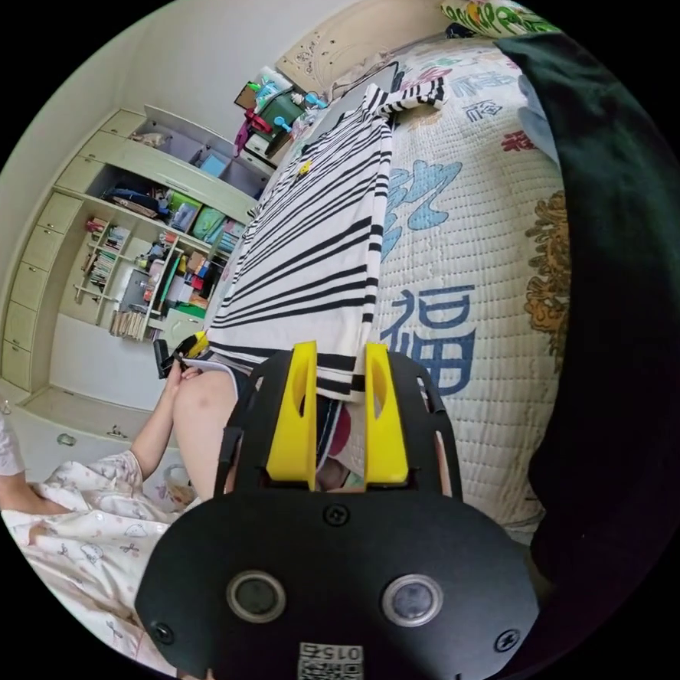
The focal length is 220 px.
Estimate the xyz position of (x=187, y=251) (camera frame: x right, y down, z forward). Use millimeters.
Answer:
(-2940, -1745, 3407)

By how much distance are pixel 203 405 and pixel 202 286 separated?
14.302 ft

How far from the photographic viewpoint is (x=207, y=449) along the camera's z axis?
36.6 centimetres

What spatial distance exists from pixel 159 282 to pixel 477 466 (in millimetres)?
4437

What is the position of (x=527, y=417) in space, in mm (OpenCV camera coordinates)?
(167, 66, 142)

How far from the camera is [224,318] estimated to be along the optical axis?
84.5cm

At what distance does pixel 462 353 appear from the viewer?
207 mm

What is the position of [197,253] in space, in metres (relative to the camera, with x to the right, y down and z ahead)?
(-2.692, -1.675, 3.423)

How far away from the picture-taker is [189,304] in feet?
11.970

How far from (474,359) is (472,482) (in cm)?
12.4

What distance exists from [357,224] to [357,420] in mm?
318

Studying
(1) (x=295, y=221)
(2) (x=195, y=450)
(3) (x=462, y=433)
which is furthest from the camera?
(1) (x=295, y=221)

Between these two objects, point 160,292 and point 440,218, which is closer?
point 440,218

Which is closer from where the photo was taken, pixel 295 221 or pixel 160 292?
pixel 295 221

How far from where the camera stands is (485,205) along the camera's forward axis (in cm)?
21.9

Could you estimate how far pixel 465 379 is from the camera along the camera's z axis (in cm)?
19.6

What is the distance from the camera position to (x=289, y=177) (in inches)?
34.04

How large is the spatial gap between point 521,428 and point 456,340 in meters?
0.112

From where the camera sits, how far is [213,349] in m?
0.791

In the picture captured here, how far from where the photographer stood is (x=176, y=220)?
2.980 m

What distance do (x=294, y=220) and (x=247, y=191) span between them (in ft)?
15.741

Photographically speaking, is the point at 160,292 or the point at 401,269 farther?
the point at 160,292

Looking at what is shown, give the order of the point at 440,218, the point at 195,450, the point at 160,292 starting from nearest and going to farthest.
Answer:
1. the point at 440,218
2. the point at 195,450
3. the point at 160,292
